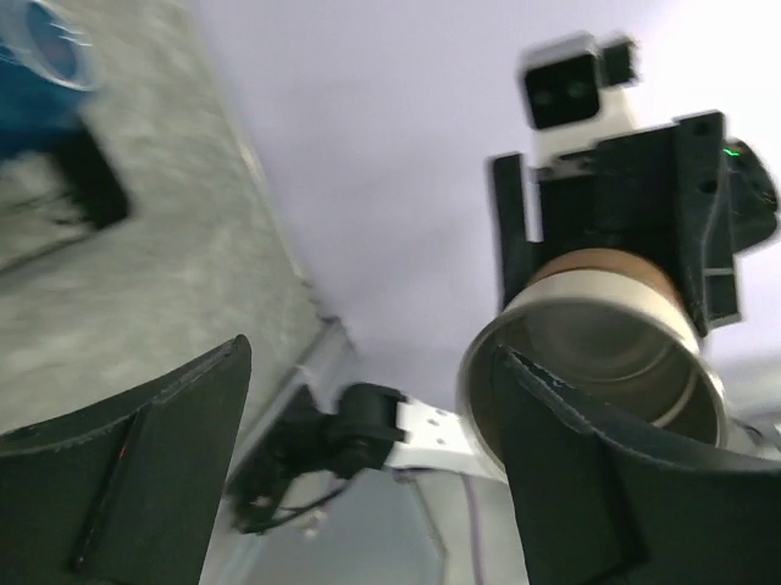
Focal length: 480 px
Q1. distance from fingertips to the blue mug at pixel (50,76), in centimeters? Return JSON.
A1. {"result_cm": 21.9}

